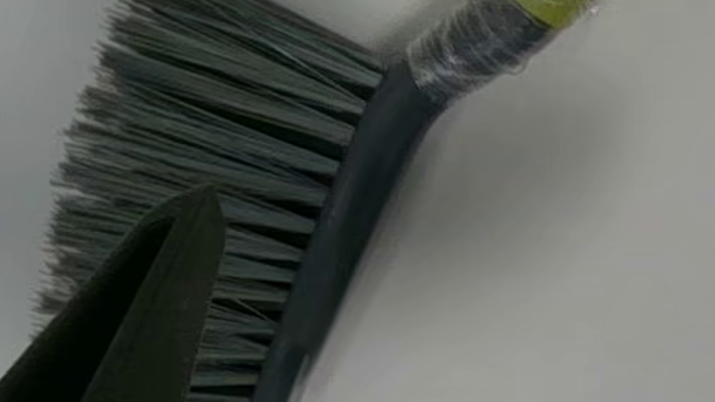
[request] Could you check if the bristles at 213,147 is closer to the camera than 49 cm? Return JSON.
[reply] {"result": true}
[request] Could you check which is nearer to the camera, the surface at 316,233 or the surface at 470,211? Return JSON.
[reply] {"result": "surface at 316,233"}
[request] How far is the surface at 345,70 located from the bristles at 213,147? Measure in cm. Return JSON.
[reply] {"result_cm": 3.4}
